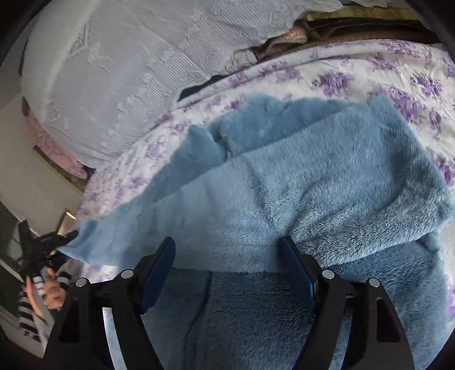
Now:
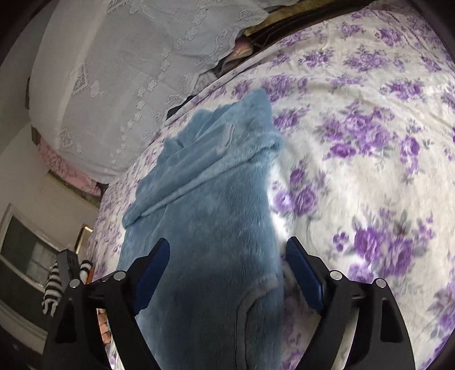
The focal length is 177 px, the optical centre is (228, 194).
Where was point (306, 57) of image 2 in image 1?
[417, 79]
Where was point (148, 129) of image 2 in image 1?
[153, 110]
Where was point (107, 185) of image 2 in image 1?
[93, 169]
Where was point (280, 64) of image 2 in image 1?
[386, 71]
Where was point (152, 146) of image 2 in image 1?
[157, 132]
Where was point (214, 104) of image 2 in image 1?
[278, 90]
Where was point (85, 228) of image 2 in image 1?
[67, 213]
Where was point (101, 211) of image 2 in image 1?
[84, 200]
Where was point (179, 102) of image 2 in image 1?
[200, 81]
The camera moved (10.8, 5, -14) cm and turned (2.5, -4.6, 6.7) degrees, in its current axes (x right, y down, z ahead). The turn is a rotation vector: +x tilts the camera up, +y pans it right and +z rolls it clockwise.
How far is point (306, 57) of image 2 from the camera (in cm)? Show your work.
Same point in image 1: (417, 79)
Lens distortion: too large to triangulate
Estimated depth ≈ 20.9 cm
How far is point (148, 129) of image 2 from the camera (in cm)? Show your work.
Same point in image 1: (153, 110)
Lens distortion: too large to triangulate
Estimated depth ≈ 73.7 cm
